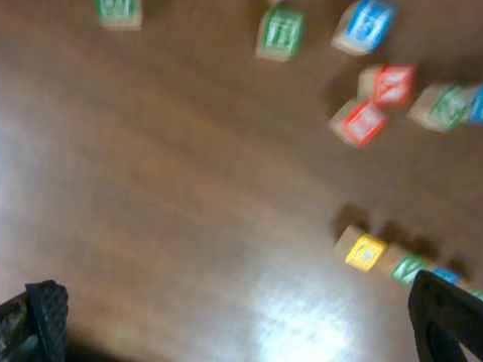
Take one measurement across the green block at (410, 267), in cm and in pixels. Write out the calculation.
Actual size: about 3.3 cm
Opposite edges: (397, 282), (419, 258)
Size in the image = sqrt((419 - 397)^2 + (282 - 258)^2) = 33 px
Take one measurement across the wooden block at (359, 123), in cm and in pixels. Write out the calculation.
Actual size: about 3.8 cm
Opposite edges: (343, 107), (372, 136)
Size in the image = sqrt((372 - 343)^2 + (136 - 107)^2) = 41 px
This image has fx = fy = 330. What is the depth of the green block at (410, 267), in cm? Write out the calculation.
Distance = focal length * actual size / size in the image = 330 * 3.3 / 33 = 33.0 cm
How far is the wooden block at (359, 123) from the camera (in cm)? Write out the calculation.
Distance = focal length * actual size / size in the image = 330 * 3.8 / 41 = 30.6 cm
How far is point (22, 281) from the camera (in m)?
0.352
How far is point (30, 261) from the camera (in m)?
0.346
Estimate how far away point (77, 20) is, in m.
0.286
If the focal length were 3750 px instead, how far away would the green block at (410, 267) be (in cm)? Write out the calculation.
Distance = focal length * actual size / size in the image = 3750 * 3.3 / 33 = 375.0 cm
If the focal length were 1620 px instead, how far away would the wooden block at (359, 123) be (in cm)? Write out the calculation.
Distance = focal length * actual size / size in the image = 1620 * 3.8 / 41 = 150.1 cm
